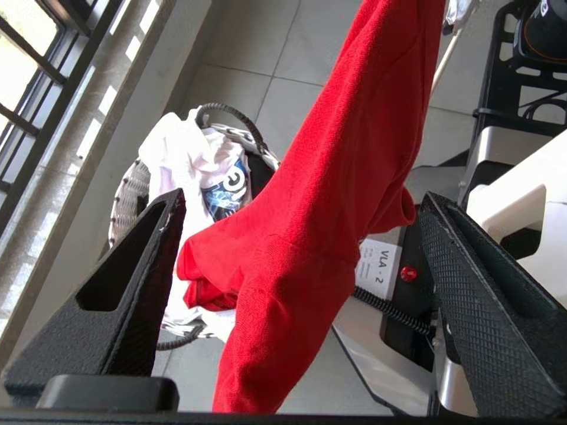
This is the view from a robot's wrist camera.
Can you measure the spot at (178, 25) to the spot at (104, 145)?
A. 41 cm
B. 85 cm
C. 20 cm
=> A.
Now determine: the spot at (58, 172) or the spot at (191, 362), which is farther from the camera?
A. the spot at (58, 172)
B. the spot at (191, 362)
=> B.
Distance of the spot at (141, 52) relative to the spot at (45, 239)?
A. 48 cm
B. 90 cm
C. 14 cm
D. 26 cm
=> A.
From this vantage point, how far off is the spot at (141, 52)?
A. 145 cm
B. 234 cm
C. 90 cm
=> C.
